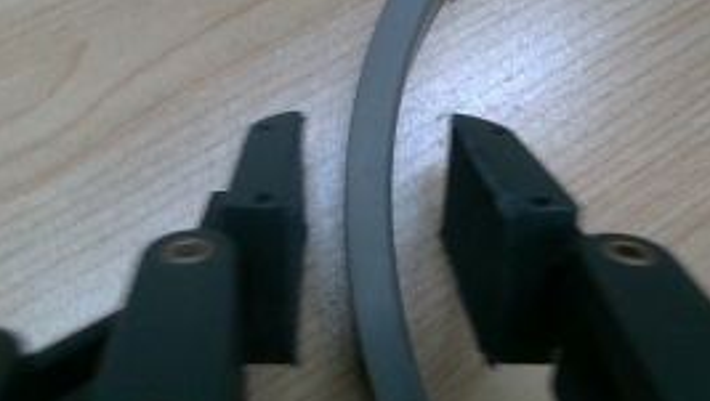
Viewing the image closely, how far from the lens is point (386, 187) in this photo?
96 millimetres

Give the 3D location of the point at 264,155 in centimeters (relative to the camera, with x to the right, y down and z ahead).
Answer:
(-1.4, -0.7, 8.6)

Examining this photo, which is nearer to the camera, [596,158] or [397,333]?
[397,333]

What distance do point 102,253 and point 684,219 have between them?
4.47 inches

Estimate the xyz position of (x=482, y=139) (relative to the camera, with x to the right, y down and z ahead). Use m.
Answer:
(0.020, -0.010, 0.090)

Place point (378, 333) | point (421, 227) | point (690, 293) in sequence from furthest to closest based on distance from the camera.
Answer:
point (421, 227) → point (378, 333) → point (690, 293)

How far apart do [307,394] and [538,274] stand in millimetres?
49

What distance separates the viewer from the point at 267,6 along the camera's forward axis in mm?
122

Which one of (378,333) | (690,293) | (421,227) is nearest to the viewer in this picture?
(690,293)

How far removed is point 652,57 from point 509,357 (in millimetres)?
79

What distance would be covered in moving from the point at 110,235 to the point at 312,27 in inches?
2.30

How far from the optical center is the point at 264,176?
0.265ft

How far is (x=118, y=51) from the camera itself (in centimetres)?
11.7

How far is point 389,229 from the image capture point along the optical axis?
96 millimetres

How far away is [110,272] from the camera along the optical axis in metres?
0.107

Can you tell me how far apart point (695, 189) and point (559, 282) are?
0.058 meters

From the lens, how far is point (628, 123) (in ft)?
0.393

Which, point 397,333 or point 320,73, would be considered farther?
point 320,73

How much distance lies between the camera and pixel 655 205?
11.6cm

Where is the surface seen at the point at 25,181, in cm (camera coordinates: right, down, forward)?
(-6.4, -0.4, 11.0)

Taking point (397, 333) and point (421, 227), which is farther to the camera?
point (421, 227)

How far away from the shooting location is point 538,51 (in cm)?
12.2
